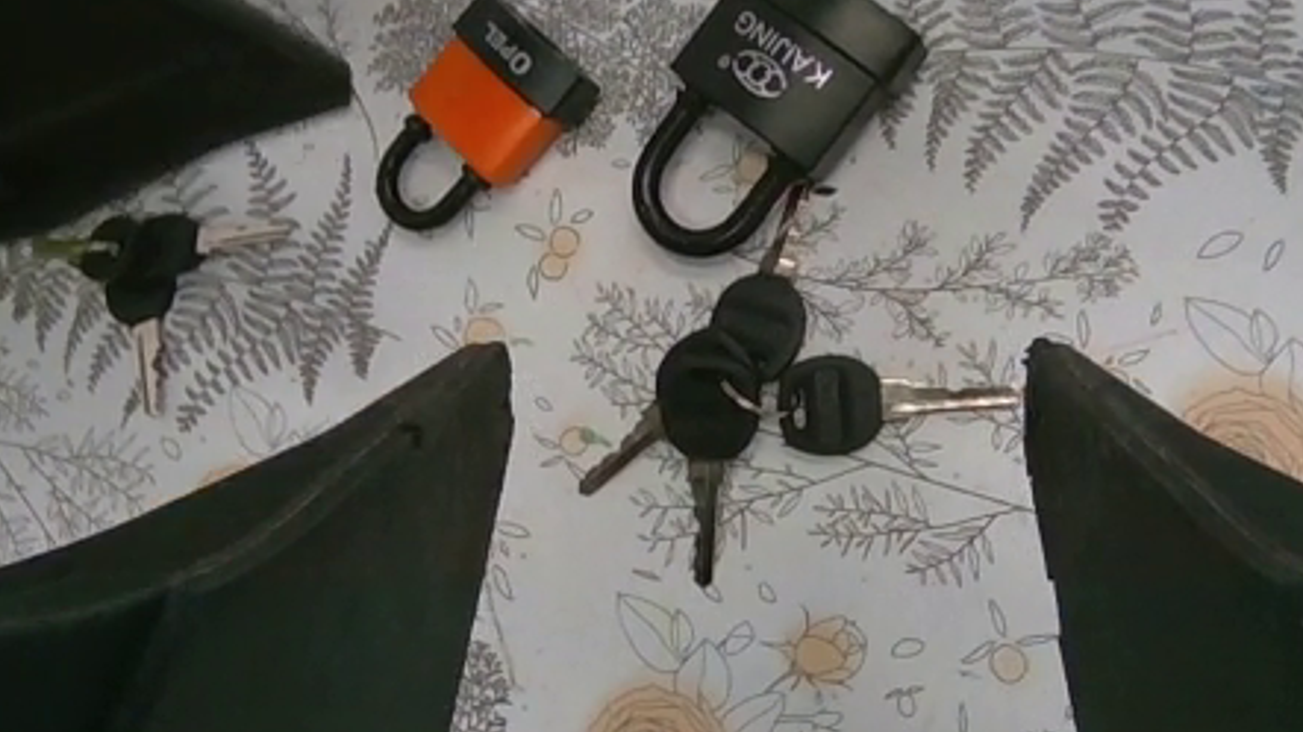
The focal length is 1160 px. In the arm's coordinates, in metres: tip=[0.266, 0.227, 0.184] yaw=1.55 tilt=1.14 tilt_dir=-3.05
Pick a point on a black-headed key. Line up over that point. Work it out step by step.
Black-headed key: pixel (836, 401)
Going straight down, the gripper lands at: (922, 453)
Offset right in the picture ≈ -0.021 m
Offset up in the picture ≈ 0.014 m
Picture right, in the arm's axes = (cos(yaw), sin(yaw)) = (cos(1.55), sin(1.55)) = (0.021, 1.000)
Picture up, in the arm's axes = (-sin(yaw), cos(yaw)) = (-1.000, 0.021)
Move = offset right × picture right + offset up × picture up = -0.021 × (0.021, 1.000) + 0.014 × (-1.000, 0.021) = (-0.014, -0.021) m
Goal = tip + move = (0.266, 0.227) + (-0.014, -0.021) = (0.252, 0.206) m
Length of the move = √((-0.014)² + (-0.021)²) = 0.025 m
Lined up before moving (within 0.02 m)? 0.025 ≥ 0.02, so no
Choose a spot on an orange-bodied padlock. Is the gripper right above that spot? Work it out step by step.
Orange-bodied padlock: pixel (501, 92)
Going straight down, the gripper lands at: (922, 453)
Offset right in the picture ≈ -0.115 m
Offset up in the picture ≈ 0.102 m
Picture right, in the arm's axes = (cos(yaw), sin(yaw)) = (cos(1.55), sin(1.55)) = (0.021, 1.000)
Picture up, in the arm's axes = (-sin(yaw), cos(yaw)) = (-1.000, 0.021)
Move = offset right × picture right + offset up × picture up = -0.115 × (0.021, 1.000) + 0.102 × (-1.000, 0.021) = (-0.104, -0.113) m
Goal = tip + move = (0.266, 0.227) + (-0.104, -0.113) = (0.162, 0.114) m
Length of the move = √((-0.104)² + (-0.113)²) = 0.154 m
Lined up (within 0.02 m)? 0.154 ≥ 0.02, so no
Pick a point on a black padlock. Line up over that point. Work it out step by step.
Black padlock: pixel (795, 51)
Going straight down, the gripper lands at: (922, 453)
Offset right in the picture ≈ -0.027 m
Offset up in the picture ≈ 0.104 m
Picture right, in the arm's axes = (cos(yaw), sin(yaw)) = (cos(1.55), sin(1.55)) = (0.021, 1.000)
Picture up, in the arm's axes = (-sin(yaw), cos(yaw)) = (-1.000, 0.021)
Move = offset right × picture right + offset up × picture up = -0.027 × (0.021, 1.000) + 0.104 × (-1.000, 0.021) = (-0.105, -0.025) m
Goal = tip + move = (0.266, 0.227) + (-0.105, -0.025) = (0.161, 0.202) m
Length of the move = √((-0.105)² + (-0.025)²) = 0.108 m
Lined up before moving (within 0.02 m)? 0.108 ≥ 0.02, so no
